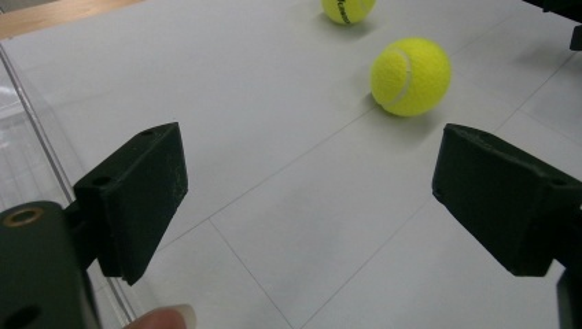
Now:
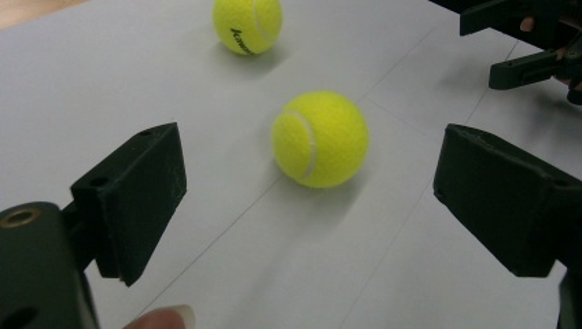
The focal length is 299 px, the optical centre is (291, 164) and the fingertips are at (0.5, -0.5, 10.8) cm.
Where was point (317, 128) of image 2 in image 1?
[414, 58]
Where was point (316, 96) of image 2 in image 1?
[413, 38]
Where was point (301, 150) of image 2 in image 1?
[398, 75]
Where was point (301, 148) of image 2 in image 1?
[398, 74]
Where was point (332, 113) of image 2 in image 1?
[426, 48]
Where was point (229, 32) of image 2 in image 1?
[334, 1]
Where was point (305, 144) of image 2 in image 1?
[402, 70]
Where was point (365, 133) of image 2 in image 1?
[449, 70]
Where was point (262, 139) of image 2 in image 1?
[357, 81]
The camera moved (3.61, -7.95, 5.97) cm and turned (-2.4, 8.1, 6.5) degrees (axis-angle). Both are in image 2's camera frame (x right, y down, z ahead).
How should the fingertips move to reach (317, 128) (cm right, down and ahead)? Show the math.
Match in image 1: (414, 58)
Lens distortion: small
Corrected for the turn = (414, 58) rotated by (2.4, -8.1, -6.5) degrees = (356, 38)
Disparity in y = 38 - 128 = -90 px
Pixels from centre = 38 - 164 = -126 px
Depth = (focal length * move down - pixels from centre * move ahead) / disparity = (299 * (-7.95) - (-126) * 5.97) / (-90) = (-2377.05 - (-752.22)) / (-90) = -1624.83 / (-90) = 18.1 cm
Right of the camera = (x - centre x) * depth / focal length = (317 - 291) * 18.1 / 299 = 1.6 cm
Down from the camera = (y - centre y) * depth / focal length = (128 - 164) * 18.1 / 299 = -2.2 cm
Offset = (right, down, depth) - fingertips = (1.6, -2.2, 18.1) - (0.5, -0.5, 10.8) = (1.1, -1.7, 7.3) cm
Would closing now pinch that exact spot? no
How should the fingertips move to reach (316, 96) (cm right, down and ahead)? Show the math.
Match in image 1: (413, 38)
Lens distortion: small
Corrected for the turn = (413, 38) rotated by (2.4, -8.1, -6.5) degrees = (353, 18)
Disparity in y = 18 - 96 = -78 px
Pixels from centre = 18 - 164 = -146 px
Depth = (focal length * move down - pixels from centre * move ahead) / disparity = (299 * (-7.95) - (-146) * 5.97) / (-78) = (-2377.05 - (-871.62)) / (-78) = -1505.43 / (-78) = 19.3 cm
Right of the camera = (x - centre x) * depth / focal length = (316 - 291) * 19.3 / 299 = 1.6 cm
Down from the camera = (y - centre y) * depth / focal length = (96 - 164) * 19.3 / 299 = -4.4 cm
Offset = (right, down, depth) - fingertips = (1.6, -4.4, 19.3) - (0.5, -0.5, 10.8) = (1.1, -3.9, 8.5) cm
Would closing now pinch that exact spot? no
